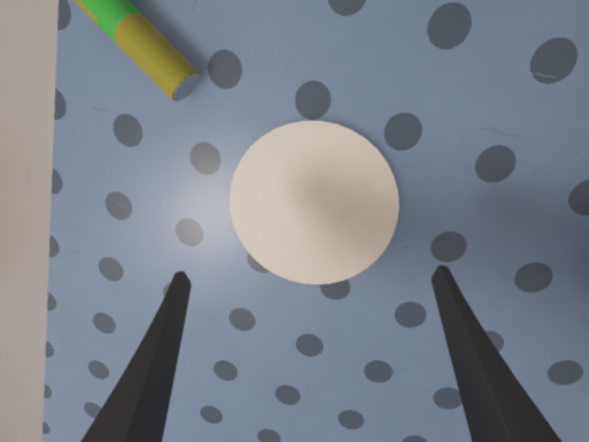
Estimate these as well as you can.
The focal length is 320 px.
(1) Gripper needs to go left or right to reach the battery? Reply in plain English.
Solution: From what I can see, left.
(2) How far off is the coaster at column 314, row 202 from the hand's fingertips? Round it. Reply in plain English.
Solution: 7cm.
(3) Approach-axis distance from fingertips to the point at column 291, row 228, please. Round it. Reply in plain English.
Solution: 6cm along the approach axis.
